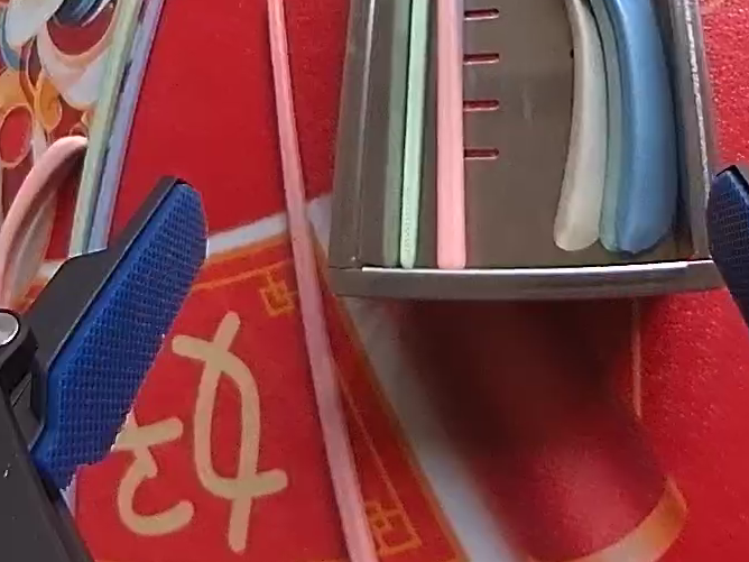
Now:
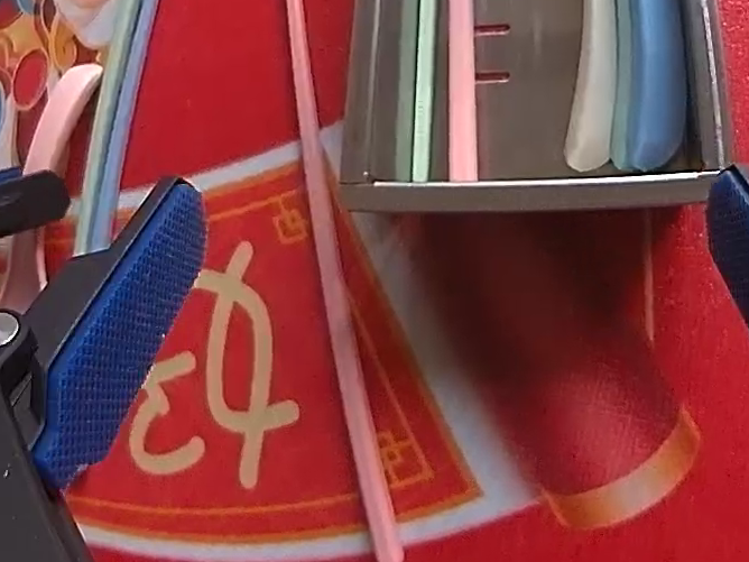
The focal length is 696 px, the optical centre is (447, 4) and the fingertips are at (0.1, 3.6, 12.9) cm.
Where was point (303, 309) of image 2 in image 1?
[291, 380]
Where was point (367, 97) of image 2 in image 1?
[355, 173]
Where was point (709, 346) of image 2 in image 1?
[697, 420]
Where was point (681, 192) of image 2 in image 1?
[669, 282]
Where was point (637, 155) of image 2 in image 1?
[626, 237]
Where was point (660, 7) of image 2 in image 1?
[652, 87]
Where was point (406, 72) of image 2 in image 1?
[394, 148]
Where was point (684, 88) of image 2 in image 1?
[675, 169]
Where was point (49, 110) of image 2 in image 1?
[35, 170]
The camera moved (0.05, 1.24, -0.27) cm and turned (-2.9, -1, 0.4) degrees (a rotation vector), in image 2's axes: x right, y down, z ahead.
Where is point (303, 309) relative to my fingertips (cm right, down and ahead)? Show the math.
Match in image 1: (291, 380)
Lens distortion: too large to triangulate
Depth by eye ≈ 19.8 cm
Right of the camera ≈ -4.5 cm
Down from the camera ≈ 9.5 cm
Offset = (right, down, depth) - fingertips = (-4.5, 9.5, 19.8) - (0.1, 3.6, 12.9) = (-4.6, 5.9, 6.9) cm
Between the fingers? no
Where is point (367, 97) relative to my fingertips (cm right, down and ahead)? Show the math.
Match in image 1: (355, 173)
Lens distortion: too large to triangulate
Depth by eye ≈ 17.9 cm
Right of the camera = (x - centre x) * depth / focal length = (367 - 447) * 17.9 / 696 = -2.1 cm
Down from the camera = (y - centre y) * depth / focal length = (97 - 4) * 17.9 / 696 = 2.4 cm
Offset = (right, down, depth) - fingertips = (-2.1, 2.4, 17.9) - (0.1, 3.6, 12.9) = (-2.2, -1.2, 5.0) cm
Between the fingers? no
